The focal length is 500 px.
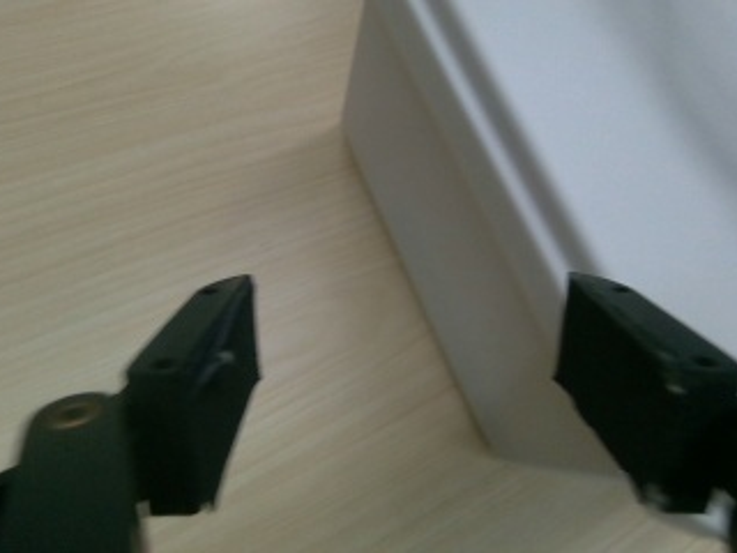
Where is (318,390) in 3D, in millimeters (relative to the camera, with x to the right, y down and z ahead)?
(-24, 56, 244)

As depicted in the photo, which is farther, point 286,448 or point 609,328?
point 286,448

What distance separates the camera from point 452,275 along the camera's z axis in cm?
22.0

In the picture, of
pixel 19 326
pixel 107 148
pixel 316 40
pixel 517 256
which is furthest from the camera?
pixel 316 40

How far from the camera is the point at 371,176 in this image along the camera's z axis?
0.874ft

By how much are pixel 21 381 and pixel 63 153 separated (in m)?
0.115

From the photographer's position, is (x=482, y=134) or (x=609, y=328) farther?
(x=482, y=134)

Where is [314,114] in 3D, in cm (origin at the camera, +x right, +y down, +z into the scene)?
(-3.2, -9.5, 29.2)

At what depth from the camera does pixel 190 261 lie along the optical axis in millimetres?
249

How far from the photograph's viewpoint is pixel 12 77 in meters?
0.259

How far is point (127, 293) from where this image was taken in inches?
9.38

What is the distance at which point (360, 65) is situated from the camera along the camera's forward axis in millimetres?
234

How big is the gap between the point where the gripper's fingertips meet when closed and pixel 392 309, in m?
0.152

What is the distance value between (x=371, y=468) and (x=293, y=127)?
7.43 inches

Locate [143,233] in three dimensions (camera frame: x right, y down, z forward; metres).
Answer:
(-0.113, -0.021, 0.249)

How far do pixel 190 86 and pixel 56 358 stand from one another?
0.526 ft

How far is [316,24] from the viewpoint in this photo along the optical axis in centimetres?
31.3

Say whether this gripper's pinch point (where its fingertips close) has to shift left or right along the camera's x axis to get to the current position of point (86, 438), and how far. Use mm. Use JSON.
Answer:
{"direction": "left", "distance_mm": 42}

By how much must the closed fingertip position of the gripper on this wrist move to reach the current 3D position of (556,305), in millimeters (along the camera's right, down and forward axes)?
(47, 1, 32)

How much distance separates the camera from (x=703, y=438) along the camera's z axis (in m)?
0.070

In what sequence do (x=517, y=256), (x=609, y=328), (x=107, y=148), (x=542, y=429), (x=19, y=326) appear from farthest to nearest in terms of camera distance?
(x=107, y=148), (x=19, y=326), (x=542, y=429), (x=517, y=256), (x=609, y=328)

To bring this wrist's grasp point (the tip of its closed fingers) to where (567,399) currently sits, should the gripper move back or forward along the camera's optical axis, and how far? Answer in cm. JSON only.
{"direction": "forward", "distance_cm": 5.7}

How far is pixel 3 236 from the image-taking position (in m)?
0.234

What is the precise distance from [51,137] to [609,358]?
0.913ft

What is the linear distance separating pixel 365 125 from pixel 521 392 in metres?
0.148

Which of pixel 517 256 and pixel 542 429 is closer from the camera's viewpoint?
pixel 517 256

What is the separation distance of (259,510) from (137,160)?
0.185m
